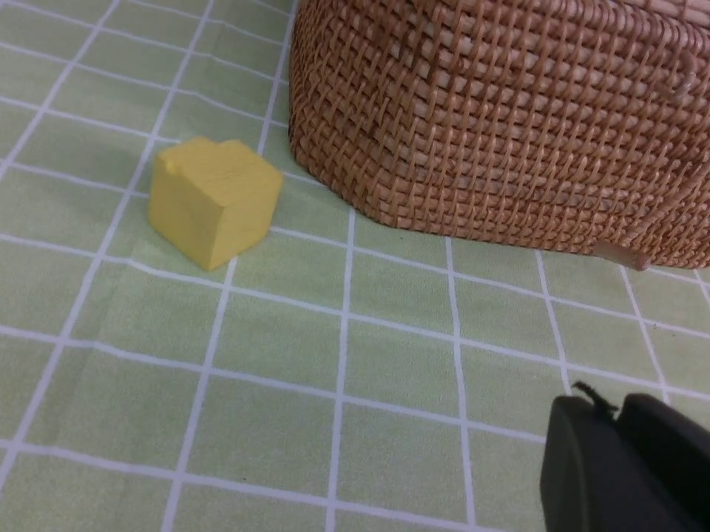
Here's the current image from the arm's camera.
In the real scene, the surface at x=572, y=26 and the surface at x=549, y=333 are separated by 5.0 inches, point to point.
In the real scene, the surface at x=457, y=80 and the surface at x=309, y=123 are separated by 3.1 inches, point to point.
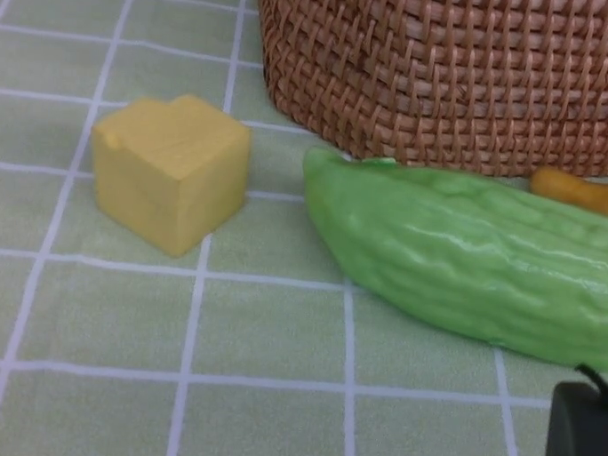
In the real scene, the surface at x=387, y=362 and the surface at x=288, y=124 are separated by 4.4 inches, point to point.
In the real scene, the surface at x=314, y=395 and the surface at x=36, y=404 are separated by 2.9 inches, point to point.
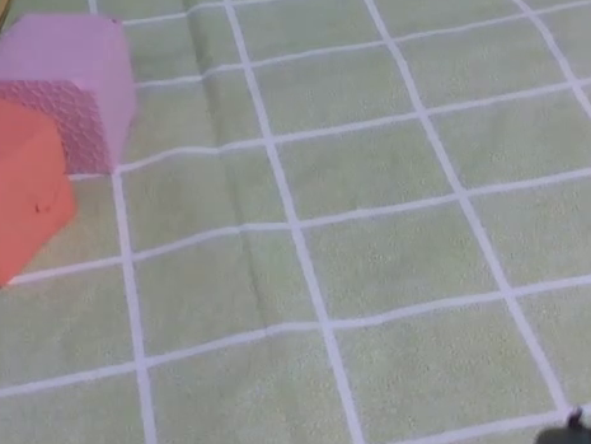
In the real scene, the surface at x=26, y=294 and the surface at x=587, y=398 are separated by 5.8 inches, point to point.
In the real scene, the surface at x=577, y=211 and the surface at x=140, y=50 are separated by 6.3 inches, point to point.
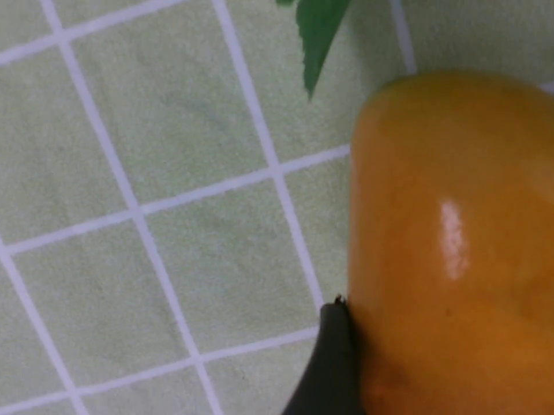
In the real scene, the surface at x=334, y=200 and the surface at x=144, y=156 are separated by 2.0 inches, point to point.
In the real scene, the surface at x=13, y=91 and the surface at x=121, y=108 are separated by 1.1 inches, point to point.
